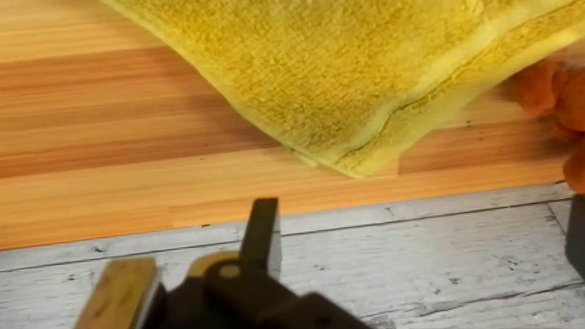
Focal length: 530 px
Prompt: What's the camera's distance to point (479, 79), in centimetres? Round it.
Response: 22

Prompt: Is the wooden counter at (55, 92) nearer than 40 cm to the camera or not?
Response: Yes.

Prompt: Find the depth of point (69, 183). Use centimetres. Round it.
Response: 26

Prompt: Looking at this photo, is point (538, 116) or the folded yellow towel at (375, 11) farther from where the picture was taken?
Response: point (538, 116)

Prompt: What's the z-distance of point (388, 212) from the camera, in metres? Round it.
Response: 0.28

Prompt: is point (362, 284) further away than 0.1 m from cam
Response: Yes.

